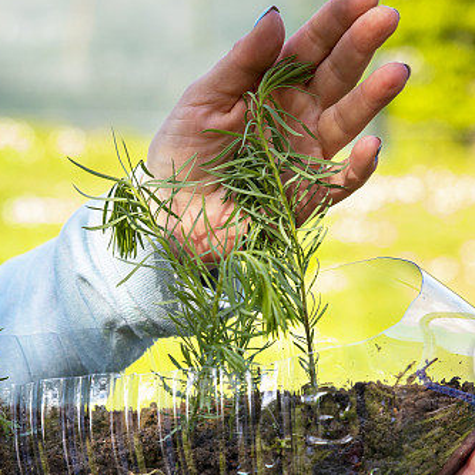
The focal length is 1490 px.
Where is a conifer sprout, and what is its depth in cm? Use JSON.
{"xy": [258, 228], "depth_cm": 67.2}
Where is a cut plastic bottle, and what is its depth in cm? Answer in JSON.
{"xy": [157, 438], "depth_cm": 63.1}
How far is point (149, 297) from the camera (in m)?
0.727
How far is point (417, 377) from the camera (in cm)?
65.4
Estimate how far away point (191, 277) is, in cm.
67.9
